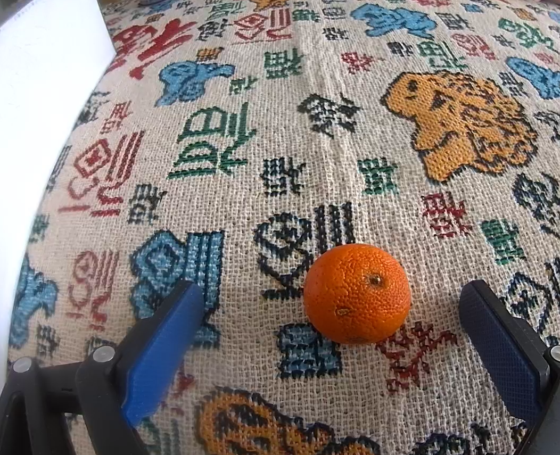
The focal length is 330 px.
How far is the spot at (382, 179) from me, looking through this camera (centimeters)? around 13.9 cm
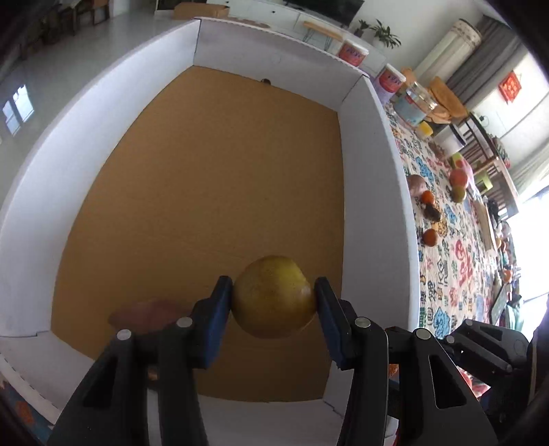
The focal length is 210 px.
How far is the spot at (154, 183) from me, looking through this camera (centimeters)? around 19.1 cm
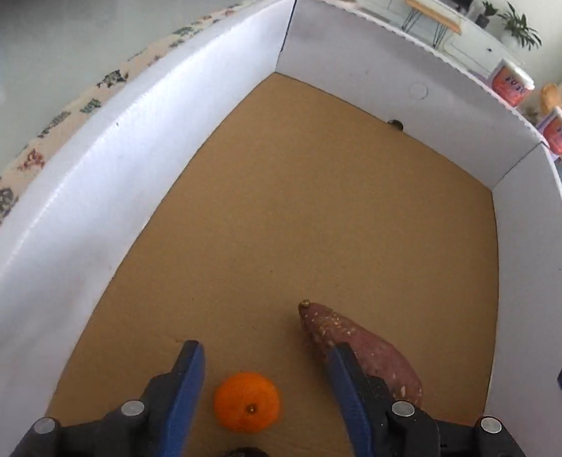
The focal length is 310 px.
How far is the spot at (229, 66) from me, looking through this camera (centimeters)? around 19.4 cm
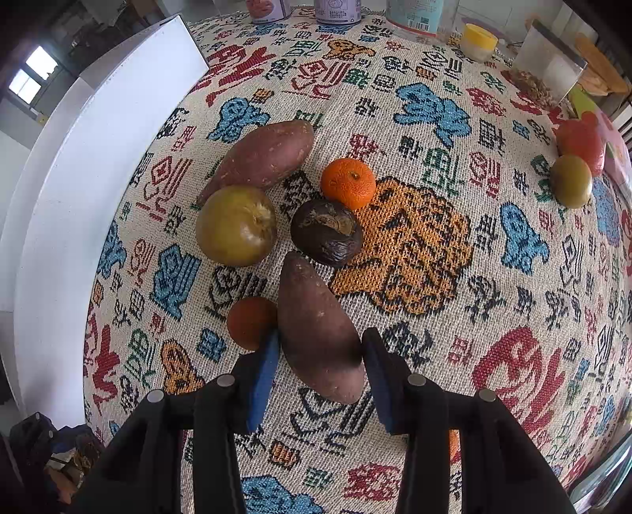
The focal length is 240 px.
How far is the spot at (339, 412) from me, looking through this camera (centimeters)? around 13.6 cm
